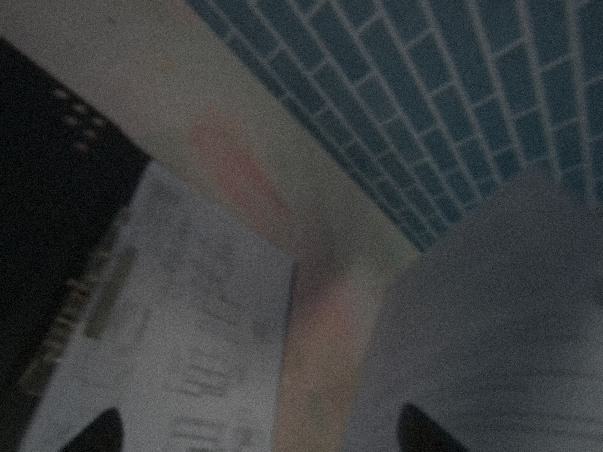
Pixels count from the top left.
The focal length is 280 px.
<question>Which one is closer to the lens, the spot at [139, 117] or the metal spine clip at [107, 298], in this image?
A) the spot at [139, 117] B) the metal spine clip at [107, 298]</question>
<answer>B</answer>
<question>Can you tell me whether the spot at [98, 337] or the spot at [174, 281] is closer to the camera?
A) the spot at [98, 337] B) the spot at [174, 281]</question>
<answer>A</answer>
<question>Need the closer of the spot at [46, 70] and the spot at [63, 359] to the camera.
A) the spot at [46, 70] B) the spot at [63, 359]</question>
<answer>B</answer>
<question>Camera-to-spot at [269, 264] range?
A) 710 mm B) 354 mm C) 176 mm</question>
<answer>B</answer>
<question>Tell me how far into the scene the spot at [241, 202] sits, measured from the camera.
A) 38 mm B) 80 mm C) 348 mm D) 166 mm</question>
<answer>C</answer>
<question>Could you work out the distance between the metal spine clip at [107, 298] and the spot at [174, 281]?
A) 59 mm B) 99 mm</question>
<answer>A</answer>
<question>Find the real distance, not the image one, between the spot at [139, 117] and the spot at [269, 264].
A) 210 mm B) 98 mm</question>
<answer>A</answer>
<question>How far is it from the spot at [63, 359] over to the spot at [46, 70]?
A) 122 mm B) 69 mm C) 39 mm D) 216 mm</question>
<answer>D</answer>
